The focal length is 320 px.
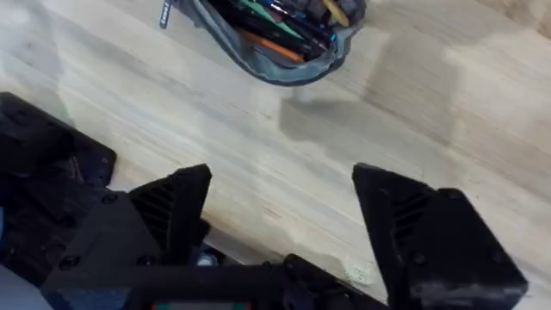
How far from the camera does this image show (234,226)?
0.47 m

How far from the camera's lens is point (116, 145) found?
46.9cm

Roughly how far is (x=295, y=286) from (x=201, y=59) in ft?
1.12

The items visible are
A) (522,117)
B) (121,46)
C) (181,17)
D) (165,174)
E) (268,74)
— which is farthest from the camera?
(165,174)

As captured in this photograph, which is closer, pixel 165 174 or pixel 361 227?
pixel 361 227

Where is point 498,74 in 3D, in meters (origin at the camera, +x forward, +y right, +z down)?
(0.322, 0.224, -0.078)

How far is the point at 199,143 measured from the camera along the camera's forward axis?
17.14 inches

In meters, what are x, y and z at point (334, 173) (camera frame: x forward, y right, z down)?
(0.406, 0.071, 0.030)

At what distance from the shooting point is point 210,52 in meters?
0.39

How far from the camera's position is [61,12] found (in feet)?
1.35

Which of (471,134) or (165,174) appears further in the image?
(165,174)

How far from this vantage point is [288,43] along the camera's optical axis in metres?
0.34

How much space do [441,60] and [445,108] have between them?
53mm

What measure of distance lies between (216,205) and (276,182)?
10.4 centimetres

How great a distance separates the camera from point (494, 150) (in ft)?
1.15

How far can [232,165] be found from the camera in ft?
1.43

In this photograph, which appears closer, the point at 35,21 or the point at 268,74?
the point at 268,74

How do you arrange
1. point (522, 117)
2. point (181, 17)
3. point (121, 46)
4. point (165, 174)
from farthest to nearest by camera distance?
point (165, 174) → point (121, 46) → point (181, 17) → point (522, 117)

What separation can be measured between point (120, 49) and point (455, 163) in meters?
0.44

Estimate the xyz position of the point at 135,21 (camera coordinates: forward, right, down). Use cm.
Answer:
(39.2, -17.9, -16.1)

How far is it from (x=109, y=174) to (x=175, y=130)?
0.14 meters

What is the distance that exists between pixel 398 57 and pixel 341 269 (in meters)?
0.30

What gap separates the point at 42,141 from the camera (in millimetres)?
445
